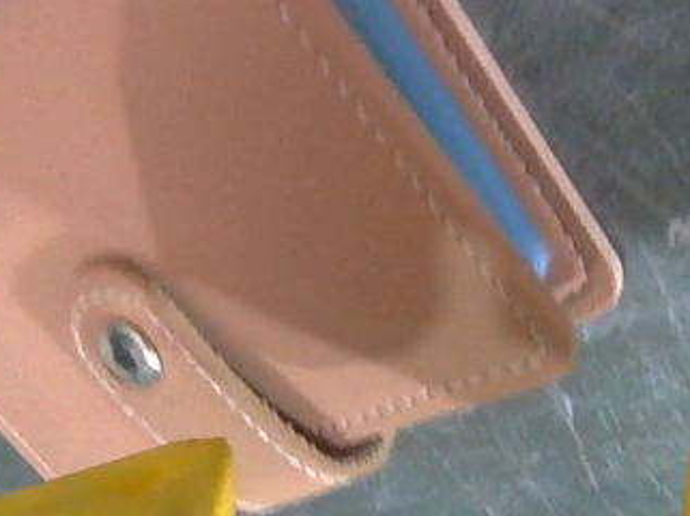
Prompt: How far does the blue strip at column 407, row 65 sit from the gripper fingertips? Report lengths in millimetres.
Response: approximately 47 mm

